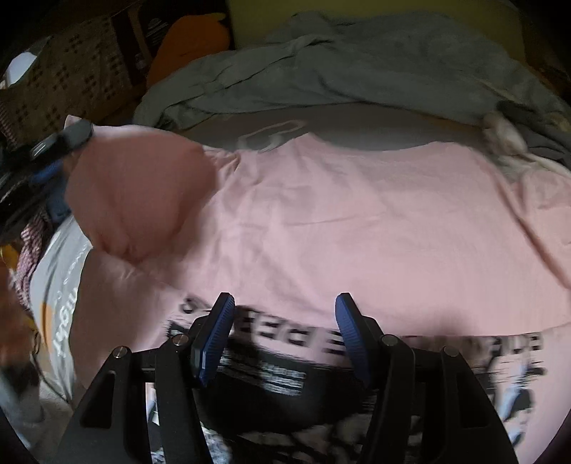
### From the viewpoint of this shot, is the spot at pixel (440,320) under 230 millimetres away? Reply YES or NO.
YES

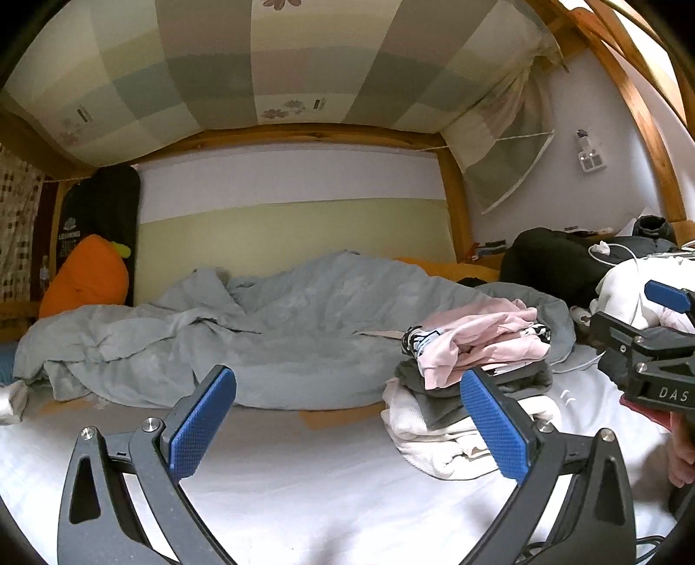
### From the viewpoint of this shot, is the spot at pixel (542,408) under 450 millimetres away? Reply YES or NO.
YES

